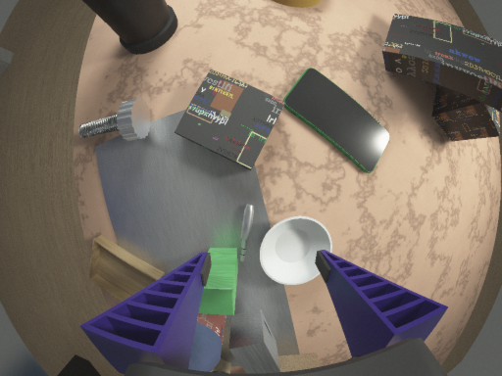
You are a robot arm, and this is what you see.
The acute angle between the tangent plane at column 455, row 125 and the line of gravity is 0 deg.
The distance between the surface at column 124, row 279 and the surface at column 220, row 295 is 19.1 cm.
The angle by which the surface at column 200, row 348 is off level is 66 deg.
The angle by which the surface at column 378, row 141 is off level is 0 deg.
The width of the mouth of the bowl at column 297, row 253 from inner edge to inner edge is 7.9 cm.
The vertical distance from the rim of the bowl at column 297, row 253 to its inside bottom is 2.1 cm.
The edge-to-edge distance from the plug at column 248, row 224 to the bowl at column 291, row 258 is 1.7 cm.
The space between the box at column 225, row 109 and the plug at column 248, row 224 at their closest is 3.8 cm.
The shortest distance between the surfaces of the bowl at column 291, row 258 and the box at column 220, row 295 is 2.5 cm.
